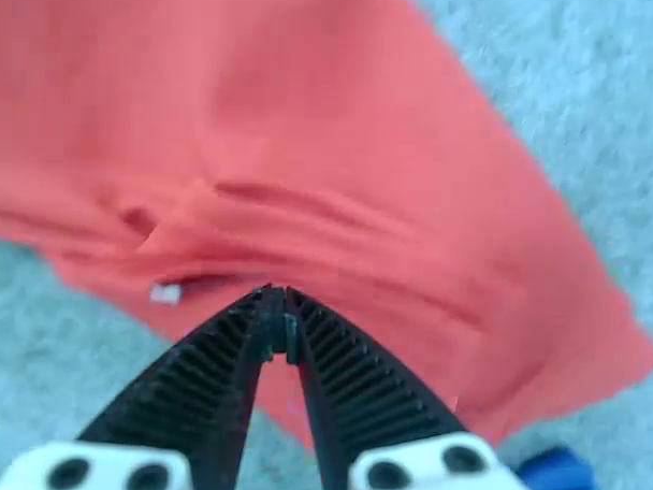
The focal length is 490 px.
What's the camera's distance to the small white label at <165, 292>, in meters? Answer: 0.159 meters
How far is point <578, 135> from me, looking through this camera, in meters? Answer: 0.163 meters
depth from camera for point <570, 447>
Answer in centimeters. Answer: 21.6 centimeters
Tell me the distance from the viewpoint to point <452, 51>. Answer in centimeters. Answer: 14.8 centimeters
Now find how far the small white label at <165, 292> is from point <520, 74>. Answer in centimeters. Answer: 13.2 centimeters
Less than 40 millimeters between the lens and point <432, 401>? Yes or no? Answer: no
